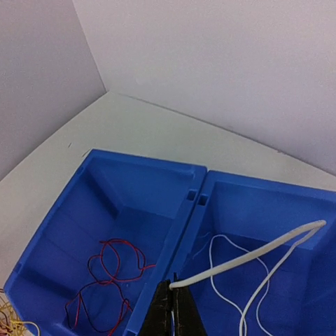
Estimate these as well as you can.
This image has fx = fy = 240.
### Looking at this photo, is point (50, 245) farther from the camera than point (186, 297)? (Y/N)
Y

### Point (68, 108) to point (258, 171), how far?
48.5 cm

### How far is point (243, 39) away from point (50, 245)?
35.8 cm

### Compared with point (243, 39), is point (68, 108) farther from the camera? (Y/N)
Y

### Now determine: point (258, 171) or point (236, 15), which is farther from the camera?
point (258, 171)

### Distance of point (200, 282) from camera < 56 cm? (Y/N)
Y

